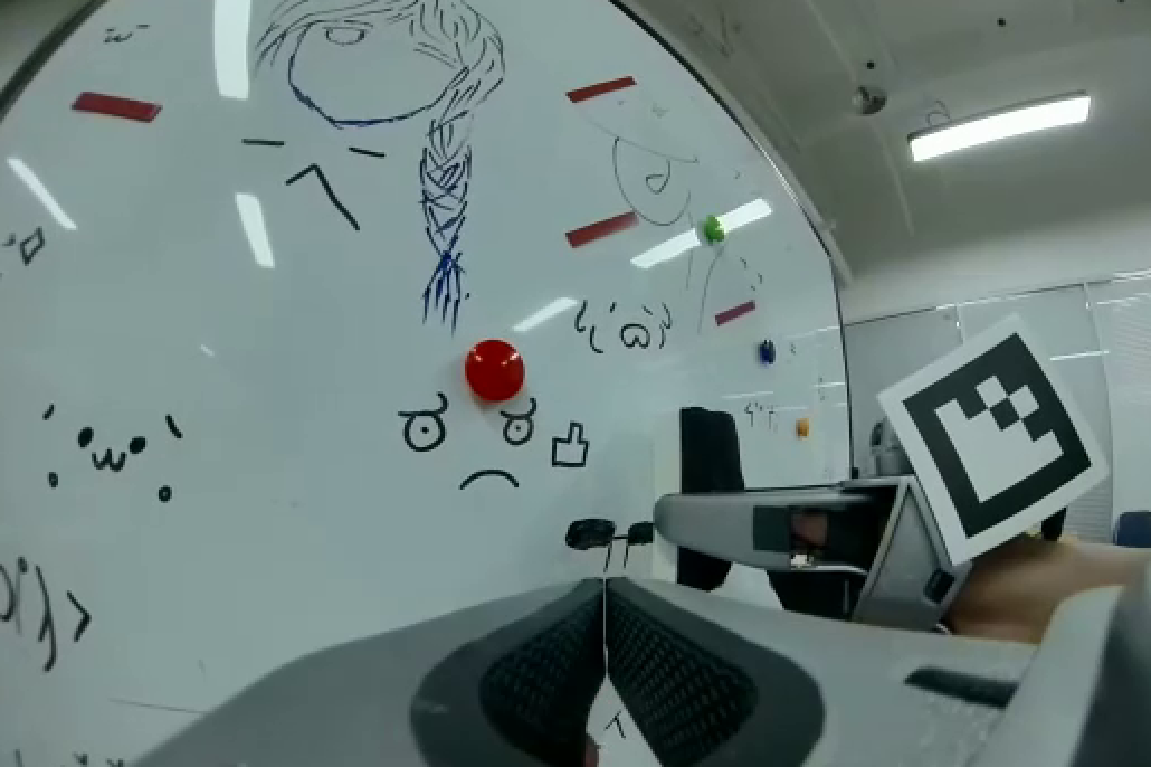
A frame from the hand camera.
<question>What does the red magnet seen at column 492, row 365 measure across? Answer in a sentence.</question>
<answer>The red magnet seen at column 492, row 365 is approximately 2.7 cm in width.</answer>
